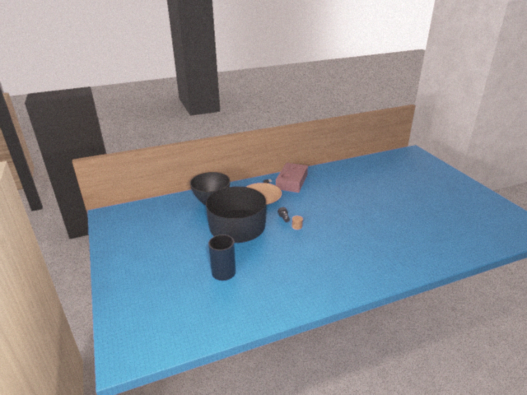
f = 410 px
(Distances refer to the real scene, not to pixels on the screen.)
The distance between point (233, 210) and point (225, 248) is 0.274 metres.
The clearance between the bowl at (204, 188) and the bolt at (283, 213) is 0.184 metres.
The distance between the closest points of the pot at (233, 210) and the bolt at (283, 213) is 0.047 metres.
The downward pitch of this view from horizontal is 32 degrees.
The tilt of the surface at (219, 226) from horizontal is 88 degrees.
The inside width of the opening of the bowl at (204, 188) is 0.128 metres.
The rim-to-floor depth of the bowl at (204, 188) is 0.068 metres.
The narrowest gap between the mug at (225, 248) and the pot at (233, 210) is 0.063 metres.
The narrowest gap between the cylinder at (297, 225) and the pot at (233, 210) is 0.081 metres.
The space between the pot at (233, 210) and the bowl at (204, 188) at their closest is 0.020 metres.
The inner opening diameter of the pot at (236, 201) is 0.180 metres.
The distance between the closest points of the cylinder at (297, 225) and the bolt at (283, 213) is 0.010 metres.
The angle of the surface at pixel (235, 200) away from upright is 2 degrees.
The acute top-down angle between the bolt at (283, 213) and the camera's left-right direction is 75 degrees.
